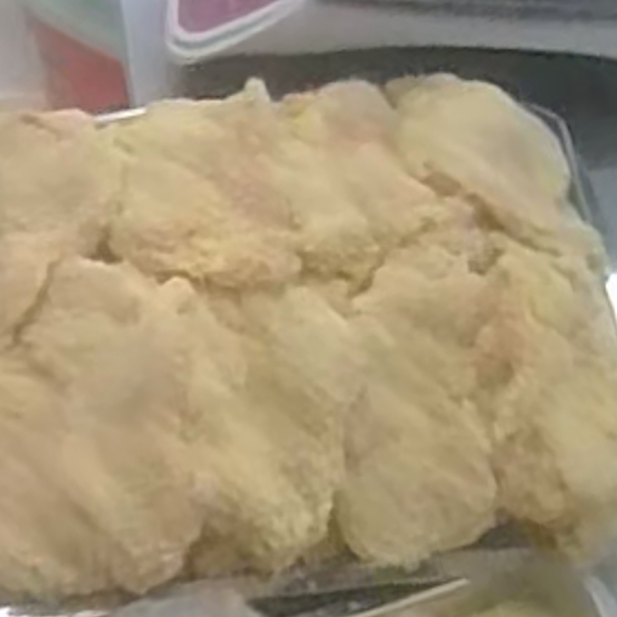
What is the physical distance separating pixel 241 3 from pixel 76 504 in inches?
13.23

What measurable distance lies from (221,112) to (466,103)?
133 millimetres

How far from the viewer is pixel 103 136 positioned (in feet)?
2.032

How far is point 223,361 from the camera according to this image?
57.5 centimetres

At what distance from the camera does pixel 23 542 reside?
1.874ft

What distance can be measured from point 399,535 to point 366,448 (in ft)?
0.155

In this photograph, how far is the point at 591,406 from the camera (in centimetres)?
58.1

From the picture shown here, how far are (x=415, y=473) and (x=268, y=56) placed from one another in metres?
0.283

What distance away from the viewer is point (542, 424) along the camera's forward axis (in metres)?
0.580

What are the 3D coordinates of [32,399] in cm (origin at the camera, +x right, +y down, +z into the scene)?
(-12.6, 4.2, 57.7)

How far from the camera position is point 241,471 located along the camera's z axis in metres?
0.568

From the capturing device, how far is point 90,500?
55.5 cm

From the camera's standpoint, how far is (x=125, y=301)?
0.567 meters

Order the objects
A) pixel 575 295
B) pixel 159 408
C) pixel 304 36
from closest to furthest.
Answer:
pixel 159 408
pixel 575 295
pixel 304 36

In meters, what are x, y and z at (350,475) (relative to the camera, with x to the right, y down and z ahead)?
(0.019, 0.076, 0.588)

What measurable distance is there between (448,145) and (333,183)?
0.066 metres

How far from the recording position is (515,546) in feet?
2.035

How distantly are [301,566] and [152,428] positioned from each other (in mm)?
114

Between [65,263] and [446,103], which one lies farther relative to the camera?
[446,103]

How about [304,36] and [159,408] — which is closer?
[159,408]

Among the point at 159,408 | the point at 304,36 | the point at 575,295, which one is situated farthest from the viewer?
the point at 304,36

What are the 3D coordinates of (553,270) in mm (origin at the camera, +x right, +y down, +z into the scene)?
(117, -19, 611)
